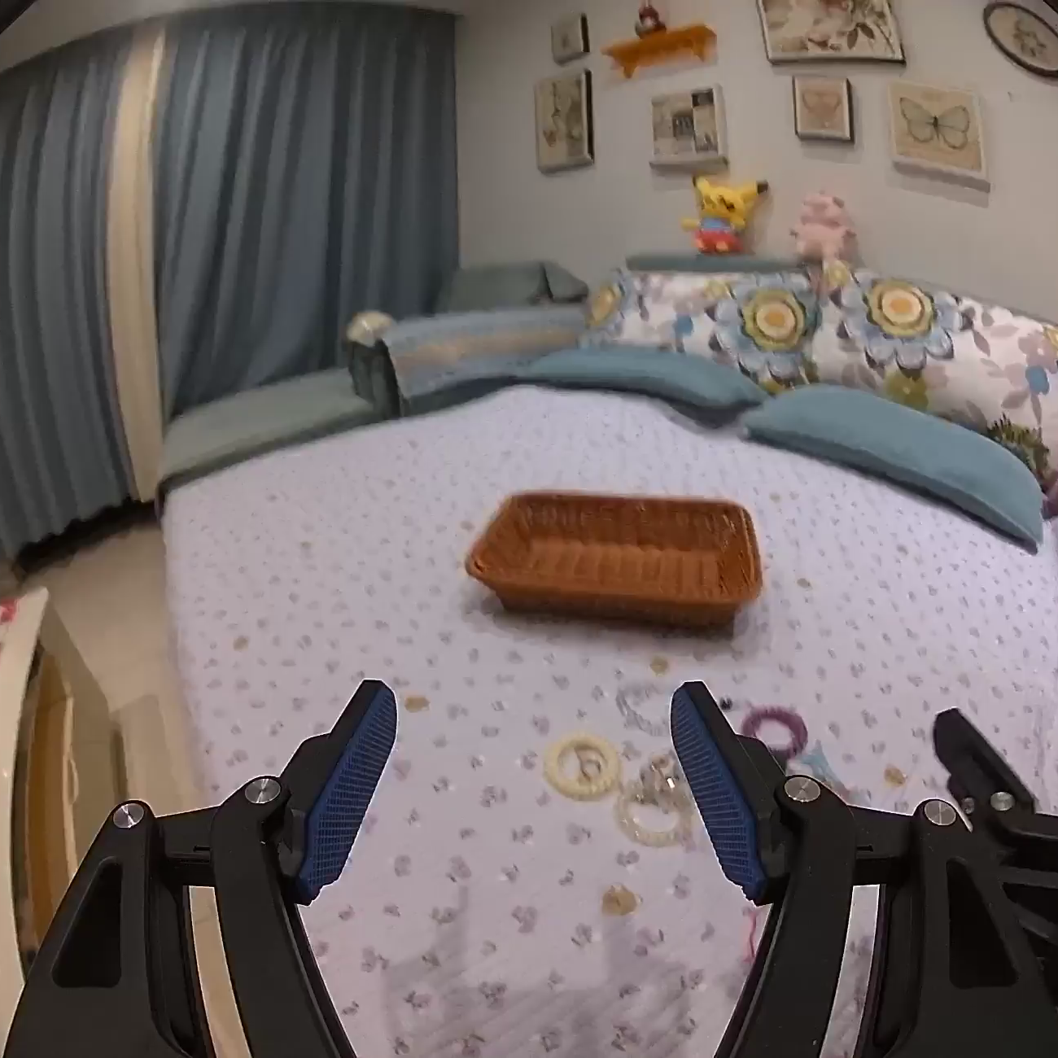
Input: I'd like the real length of the woven brown wicker basket near x=662, y=560, please. Use centimeters. No need to be exact. Answer in a sentence.
Output: The span of the woven brown wicker basket near x=662, y=560 along its longest direction is 29 cm.
Input: distance camera the woven brown wicker basket near x=662, y=560
Use centimeters. No need to be exact. Answer in a sentence.
Output: From the lens, the woven brown wicker basket near x=662, y=560 is about 57 cm away.
